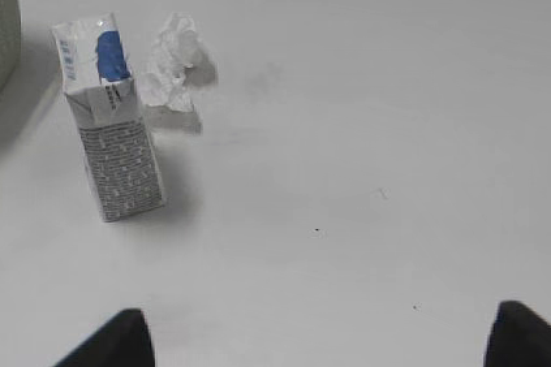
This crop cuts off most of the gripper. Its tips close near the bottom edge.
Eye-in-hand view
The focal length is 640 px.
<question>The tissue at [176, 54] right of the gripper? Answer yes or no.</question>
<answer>no</answer>
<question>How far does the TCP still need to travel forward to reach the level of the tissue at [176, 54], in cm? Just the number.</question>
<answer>37.3</answer>
